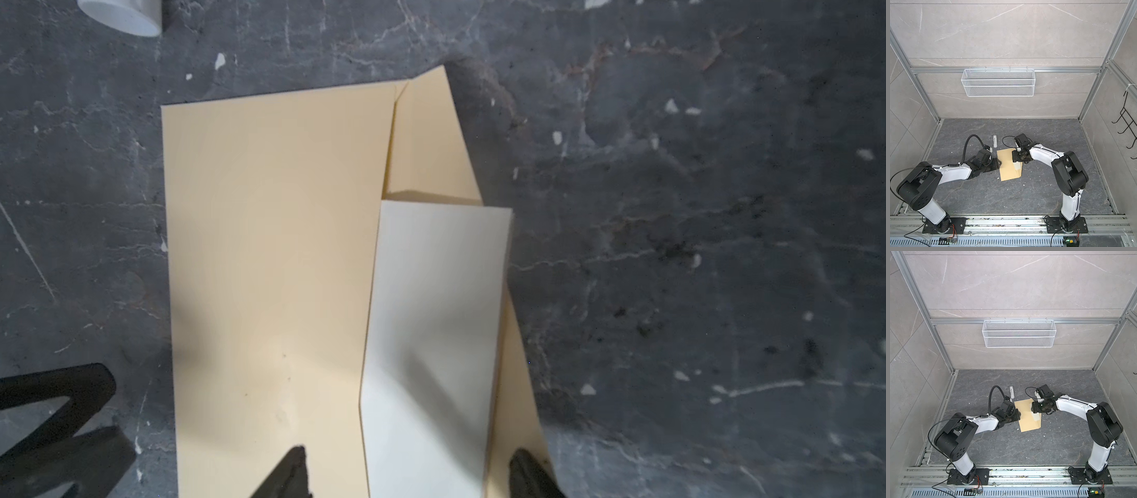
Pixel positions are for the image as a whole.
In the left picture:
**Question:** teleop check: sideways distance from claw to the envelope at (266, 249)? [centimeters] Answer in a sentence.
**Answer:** My estimate is 6 cm to the left.

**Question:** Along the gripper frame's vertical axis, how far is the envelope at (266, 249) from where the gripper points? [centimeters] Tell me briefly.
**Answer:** Looks like 3 cm up.

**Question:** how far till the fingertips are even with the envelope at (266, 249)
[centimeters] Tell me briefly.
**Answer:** 7 cm.

